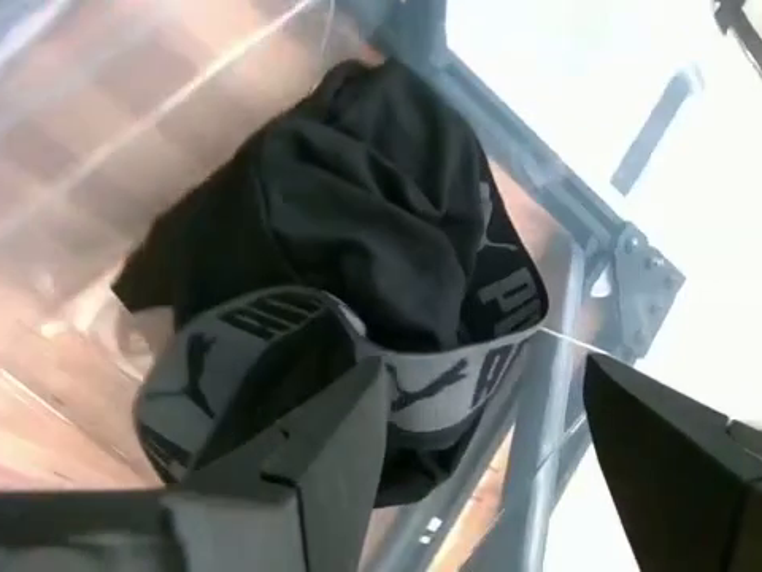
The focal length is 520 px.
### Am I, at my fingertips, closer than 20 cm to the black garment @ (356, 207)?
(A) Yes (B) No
A

